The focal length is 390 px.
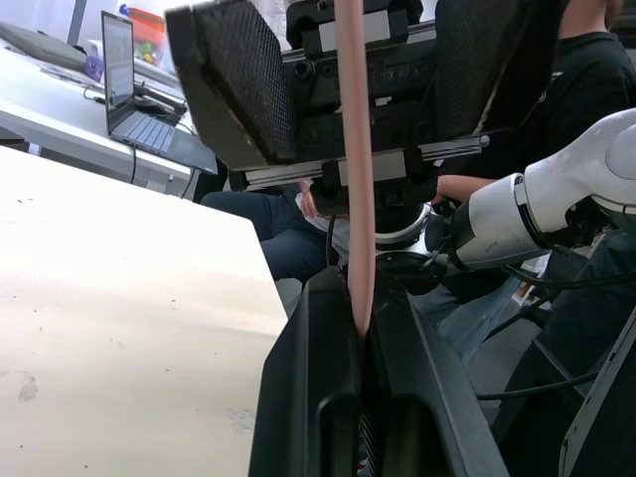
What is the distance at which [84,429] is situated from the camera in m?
0.230

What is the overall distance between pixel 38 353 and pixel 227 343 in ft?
0.474

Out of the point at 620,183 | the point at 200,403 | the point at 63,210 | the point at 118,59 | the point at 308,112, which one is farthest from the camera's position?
the point at 118,59

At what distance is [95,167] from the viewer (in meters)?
0.763

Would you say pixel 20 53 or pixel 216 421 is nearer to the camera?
pixel 216 421

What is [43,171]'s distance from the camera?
511mm

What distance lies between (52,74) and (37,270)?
0.914m

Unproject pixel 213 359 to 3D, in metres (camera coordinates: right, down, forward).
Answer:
(-0.088, 0.101, 0.332)

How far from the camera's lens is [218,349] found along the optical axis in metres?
0.345

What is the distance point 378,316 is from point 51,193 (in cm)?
52.6

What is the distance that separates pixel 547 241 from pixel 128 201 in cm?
50.7

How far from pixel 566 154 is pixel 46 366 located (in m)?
0.374

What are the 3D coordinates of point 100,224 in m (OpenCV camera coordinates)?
(-0.252, -0.018, 0.455)

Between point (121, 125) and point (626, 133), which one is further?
point (121, 125)

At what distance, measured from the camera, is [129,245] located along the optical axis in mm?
440

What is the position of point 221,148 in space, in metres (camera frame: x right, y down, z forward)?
(-0.019, -0.018, 0.076)

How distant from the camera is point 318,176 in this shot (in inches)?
5.23

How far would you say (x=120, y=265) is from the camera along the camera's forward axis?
0.399 metres

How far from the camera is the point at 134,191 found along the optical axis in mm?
586

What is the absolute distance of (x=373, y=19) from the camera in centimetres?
11.3

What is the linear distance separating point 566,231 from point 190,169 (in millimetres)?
757

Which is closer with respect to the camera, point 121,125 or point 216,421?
point 216,421

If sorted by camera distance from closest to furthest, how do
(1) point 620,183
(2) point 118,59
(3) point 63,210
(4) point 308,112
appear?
(4) point 308,112 < (1) point 620,183 < (3) point 63,210 < (2) point 118,59
